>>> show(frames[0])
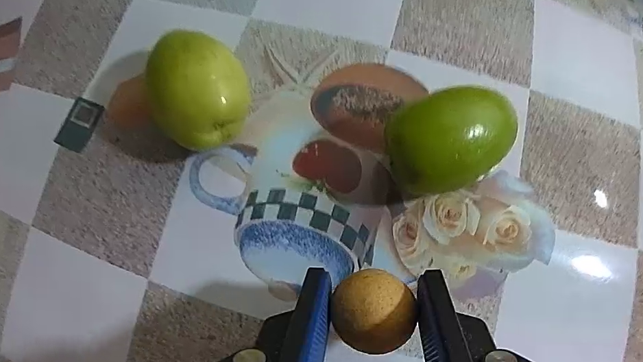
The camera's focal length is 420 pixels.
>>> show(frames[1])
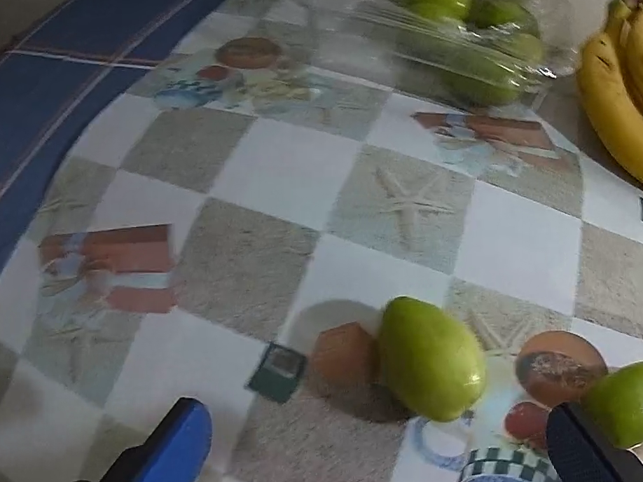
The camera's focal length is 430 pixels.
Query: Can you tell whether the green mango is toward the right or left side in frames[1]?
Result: right
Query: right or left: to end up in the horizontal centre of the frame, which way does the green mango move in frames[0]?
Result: left
